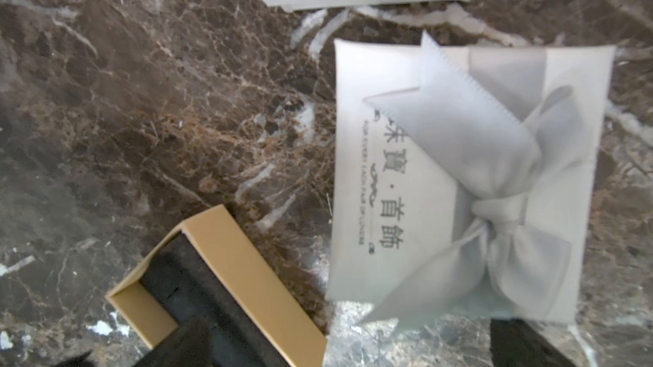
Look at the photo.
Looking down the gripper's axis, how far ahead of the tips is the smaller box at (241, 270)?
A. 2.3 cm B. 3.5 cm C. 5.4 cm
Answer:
A
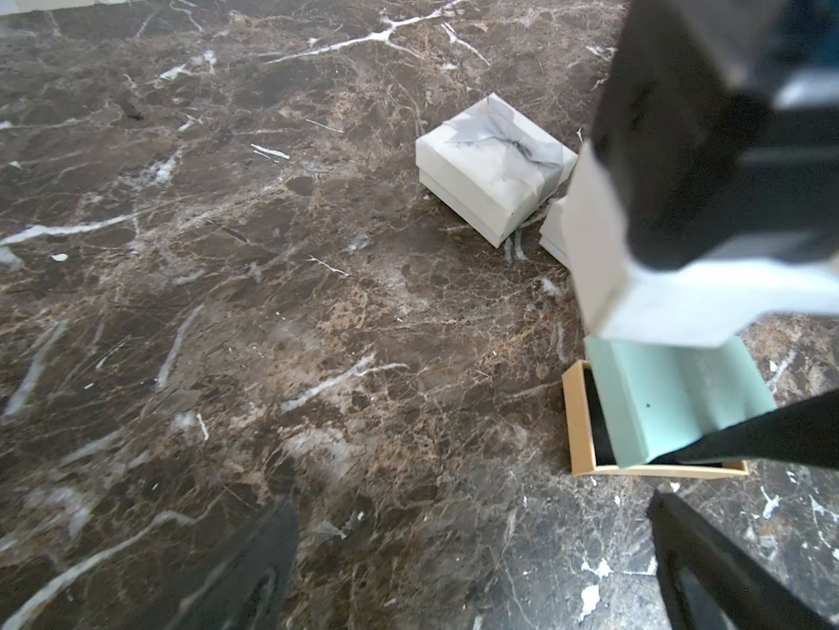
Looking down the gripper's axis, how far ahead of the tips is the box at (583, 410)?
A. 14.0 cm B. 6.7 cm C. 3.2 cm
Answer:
B
